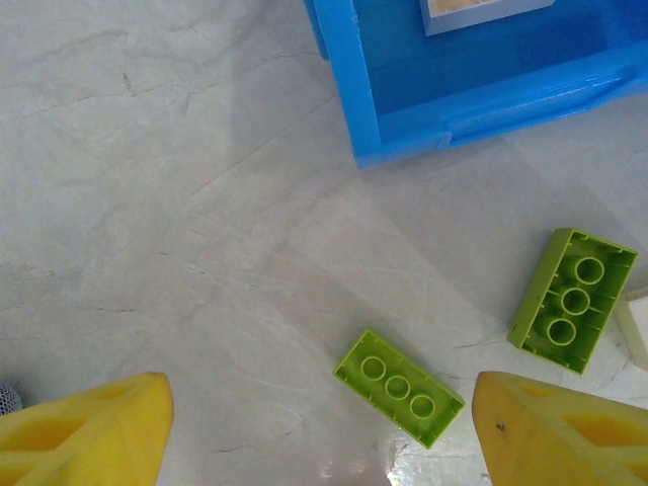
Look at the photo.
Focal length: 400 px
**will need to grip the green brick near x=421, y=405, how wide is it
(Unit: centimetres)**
3.1 centimetres

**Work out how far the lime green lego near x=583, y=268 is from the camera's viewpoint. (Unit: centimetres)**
19.4 centimetres

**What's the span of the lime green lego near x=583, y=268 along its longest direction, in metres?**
0.063 metres

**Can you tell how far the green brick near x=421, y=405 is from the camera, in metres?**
0.208 metres

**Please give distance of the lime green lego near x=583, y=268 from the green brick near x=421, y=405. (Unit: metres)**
0.107 metres

